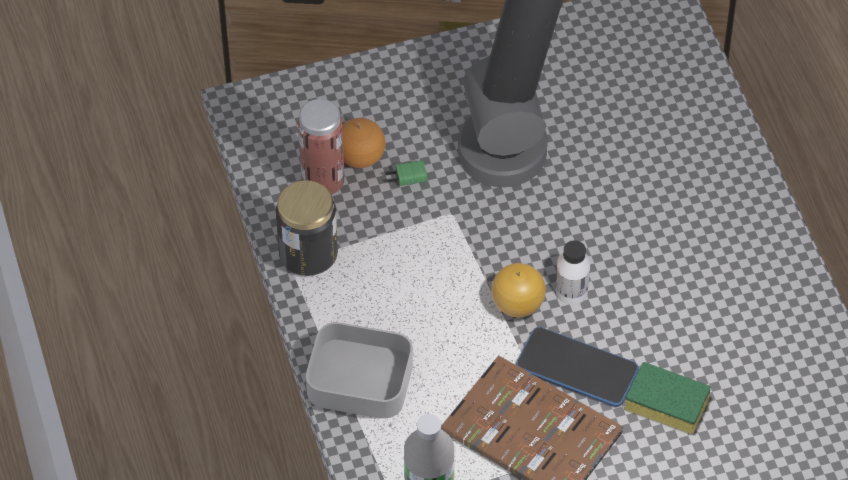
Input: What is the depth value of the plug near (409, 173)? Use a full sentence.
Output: The camera is separated from the plug near (409, 173) by 13.0 ft.
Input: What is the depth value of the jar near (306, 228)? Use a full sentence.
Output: The camera is separated from the jar near (306, 228) by 12.4 ft.
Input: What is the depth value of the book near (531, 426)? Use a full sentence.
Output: The camera is separated from the book near (531, 426) by 12.2 ft.
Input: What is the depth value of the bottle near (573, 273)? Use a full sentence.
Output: The camera is separated from the bottle near (573, 273) by 12.4 ft.
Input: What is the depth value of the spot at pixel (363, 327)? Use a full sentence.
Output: The camera is separated from the spot at pixel (363, 327) by 12.4 ft.
